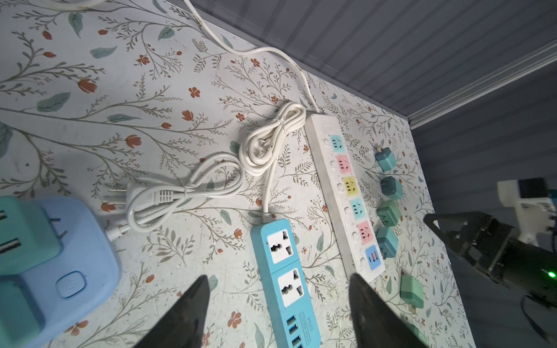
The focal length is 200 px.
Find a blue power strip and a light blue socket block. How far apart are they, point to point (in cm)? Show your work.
Blue power strip: at (283, 271), depth ≈ 25.4 cm
Light blue socket block: at (78, 271), depth ≈ 15.9 cm
Gap in the image plane ≈ 17.4 cm
Depth gap = 25.4 - 15.9 = 9.5 cm
Straight-line distance = √(gap in the image plane² + depth gap²) = √(17.4² + 9.5²) = 19.8 cm
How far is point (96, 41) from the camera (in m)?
0.241
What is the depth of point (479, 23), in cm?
43.7
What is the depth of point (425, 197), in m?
0.606
